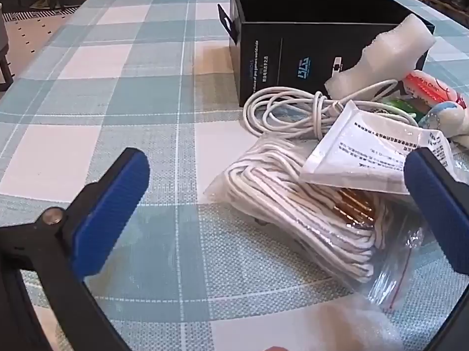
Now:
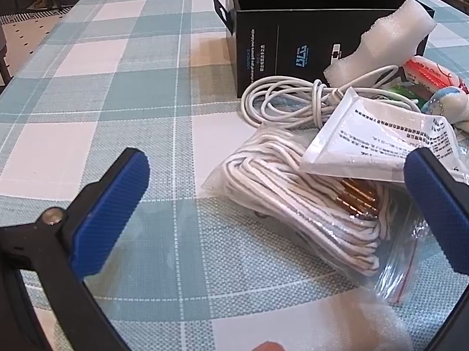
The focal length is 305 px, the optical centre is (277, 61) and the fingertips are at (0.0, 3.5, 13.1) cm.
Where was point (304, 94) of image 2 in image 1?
[305, 105]
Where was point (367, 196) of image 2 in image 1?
[364, 206]
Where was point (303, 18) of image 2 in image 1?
[306, 31]
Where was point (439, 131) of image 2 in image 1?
[436, 145]
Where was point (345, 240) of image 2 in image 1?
[342, 248]
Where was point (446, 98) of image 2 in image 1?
[444, 113]
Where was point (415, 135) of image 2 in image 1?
[412, 148]
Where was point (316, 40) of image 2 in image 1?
[318, 53]
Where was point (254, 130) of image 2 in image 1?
[255, 139]
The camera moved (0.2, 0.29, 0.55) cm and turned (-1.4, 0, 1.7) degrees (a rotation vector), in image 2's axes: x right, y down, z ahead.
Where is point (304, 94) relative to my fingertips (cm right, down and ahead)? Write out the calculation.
In image 1: (305, 105)
Lens distortion: small
Without the rotation = (305, 105) rotated by (1.4, 0, -1.7) degrees = (306, 97)
Disparity in y = 97 - 94 = 3 px, too small to triangulate
Depth ≈ 22.5 cm
Right of the camera = (x - centre x) × depth / focal length = (304 - 277) × 22.5 / 305 = 2.0 cm
Down from the camera = (y - centre y) × depth / focal length = (94 - 61) × 22.5 / 305 = 2.4 cm
From the fingertips = (right, down, depth) - fingertips = (2.0, 2.4, 22.5) - (0.0, 3.5, 13.1) = (2.0, -1.1, 9.4) cm
Between the fingers? no
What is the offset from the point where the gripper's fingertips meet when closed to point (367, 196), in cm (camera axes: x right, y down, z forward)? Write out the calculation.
In image 1: (364, 206)
Lens distortion: too large to triangulate
Depth ≈ 14.1 cm
Right of the camera ≈ 4.6 cm
Down from the camera ≈ 6.9 cm
From the fingertips = (right, down, depth) - fingertips = (4.6, 6.9, 14.1) - (0.0, 3.5, 13.1) = (4.6, 3.4, 1.0) cm
Between the fingers? no
